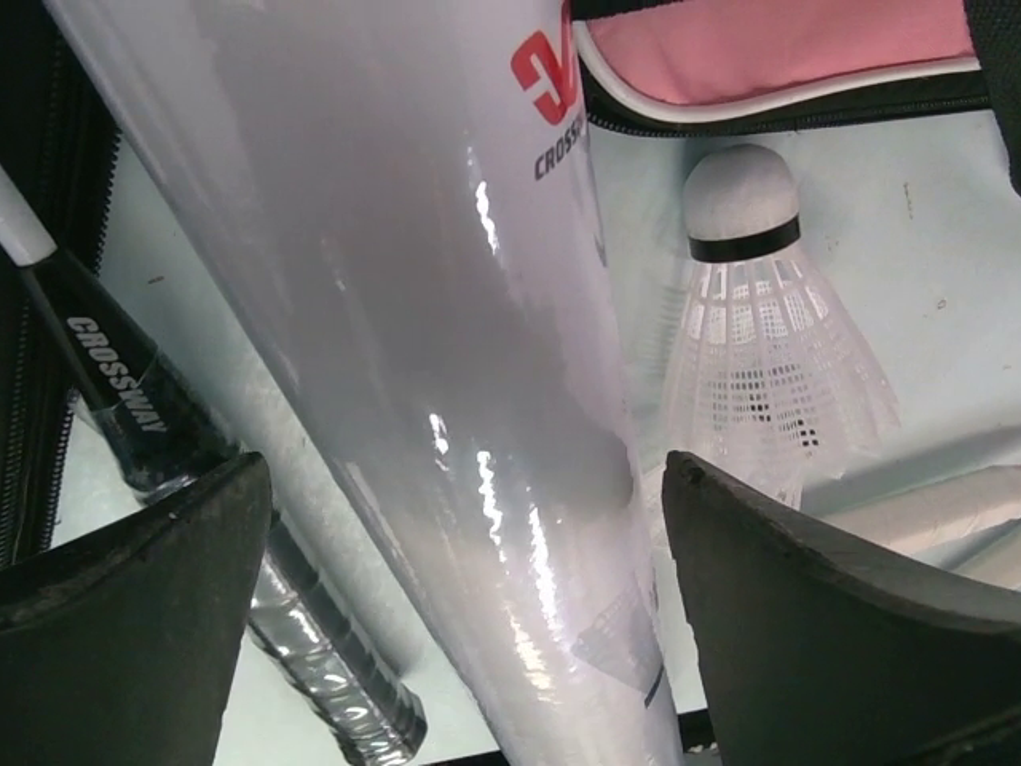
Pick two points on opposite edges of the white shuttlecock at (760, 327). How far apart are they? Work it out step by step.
Physical size ≈ 4.6 cm
Edges: (669, 370), (834, 293)
Size in the image = sqrt((834 - 669)^2 + (370 - 293)^2) = 182 px
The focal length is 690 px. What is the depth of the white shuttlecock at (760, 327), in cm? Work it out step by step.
Depth = focal length * physical size / size in the image = 690 * 4.6 / 182 = 17.4 cm
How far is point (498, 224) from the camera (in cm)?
9.2
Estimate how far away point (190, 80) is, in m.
0.079
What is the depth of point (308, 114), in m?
0.080
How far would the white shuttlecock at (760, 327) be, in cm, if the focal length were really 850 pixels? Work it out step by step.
Depth = focal length * physical size / size in the image = 850 * 4.6 / 182 = 21.5 cm
